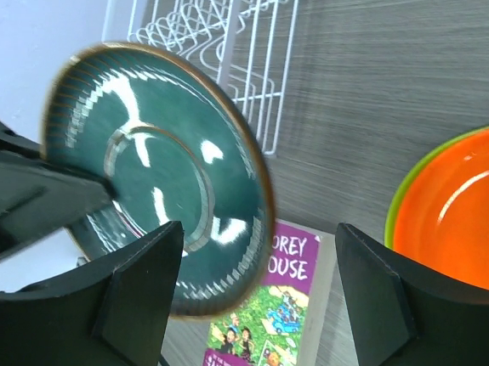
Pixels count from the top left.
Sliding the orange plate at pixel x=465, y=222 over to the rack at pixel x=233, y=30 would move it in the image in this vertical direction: up.
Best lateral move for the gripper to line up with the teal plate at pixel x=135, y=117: left.
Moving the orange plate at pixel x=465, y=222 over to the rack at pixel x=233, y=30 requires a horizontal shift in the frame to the left.
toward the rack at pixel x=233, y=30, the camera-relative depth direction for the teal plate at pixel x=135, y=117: farther
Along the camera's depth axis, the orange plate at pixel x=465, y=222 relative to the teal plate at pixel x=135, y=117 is farther.
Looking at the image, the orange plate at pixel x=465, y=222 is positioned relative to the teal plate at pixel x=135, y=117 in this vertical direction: down.
